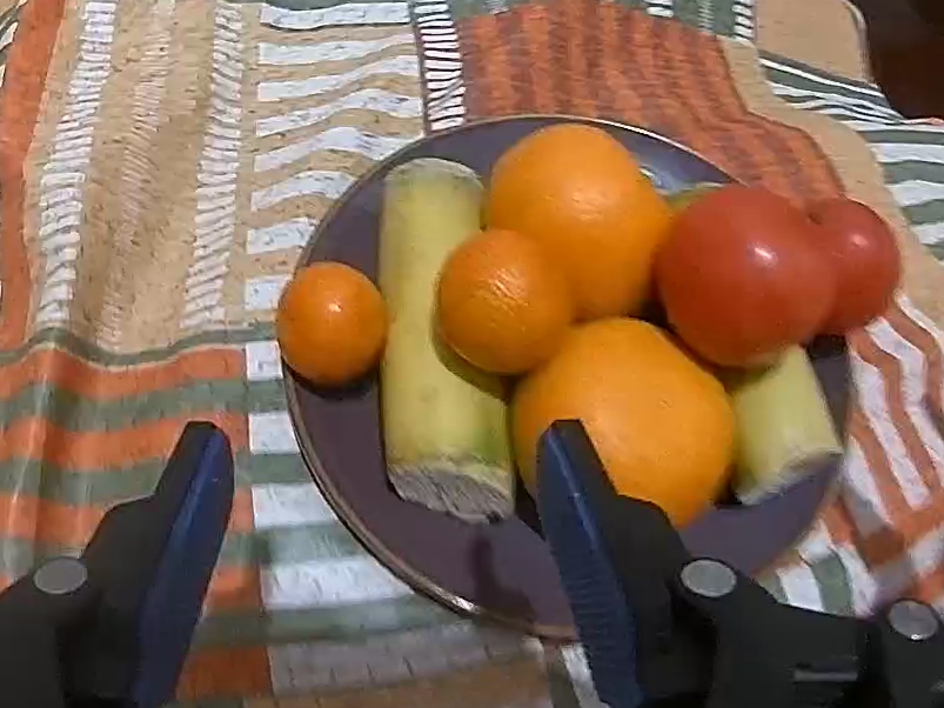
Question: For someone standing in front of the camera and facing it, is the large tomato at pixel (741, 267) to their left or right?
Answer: Left

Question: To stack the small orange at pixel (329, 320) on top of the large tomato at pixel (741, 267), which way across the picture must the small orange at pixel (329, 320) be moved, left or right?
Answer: Right

